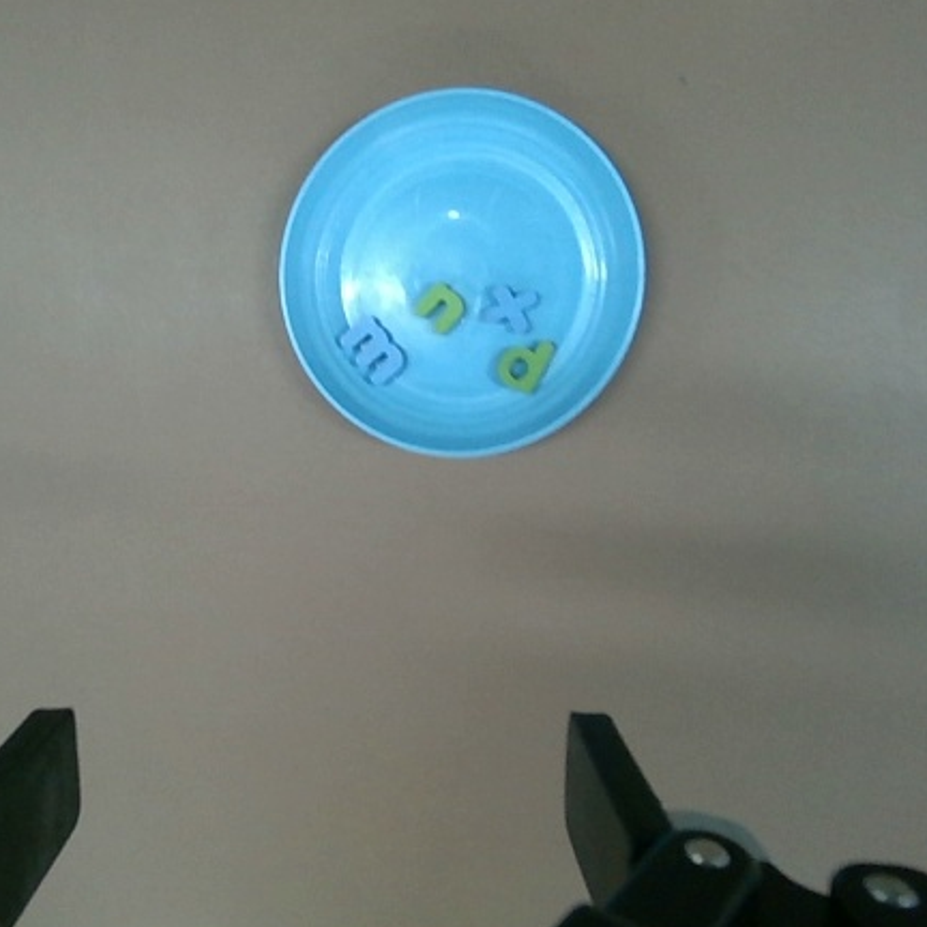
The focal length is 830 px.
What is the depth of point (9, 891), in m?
0.12
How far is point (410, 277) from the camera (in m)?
0.48
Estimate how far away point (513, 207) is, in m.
0.47
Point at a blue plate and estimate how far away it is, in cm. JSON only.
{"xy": [464, 241], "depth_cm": 47.4}
